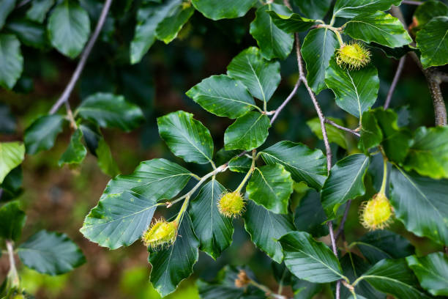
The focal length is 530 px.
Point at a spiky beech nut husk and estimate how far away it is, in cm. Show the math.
Position in the image: (376, 212)
Endpoints: (369, 229), (384, 194)
Apparent size = √((384 − 369)² + (229 − 194)²) = 38 px
True size ≈ 2.4 cm
Distance from the camera = focal length × true size / apparent size = 530 × 2.4 / 38 = 33.5 cm
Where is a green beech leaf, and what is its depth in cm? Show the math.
Position in the image: (151, 180)
Endpoints: (106, 186), (192, 174)
Apparent size = √((192 − 106)² + (186 − 174)²) = 87 px
True size ≈ 5.9 cm
Distance from the camera = focal length × true size / apparent size = 530 × 5.9 / 87 = 35.9 cm
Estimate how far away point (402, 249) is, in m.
0.40
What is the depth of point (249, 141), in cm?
36.0
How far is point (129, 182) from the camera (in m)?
0.36
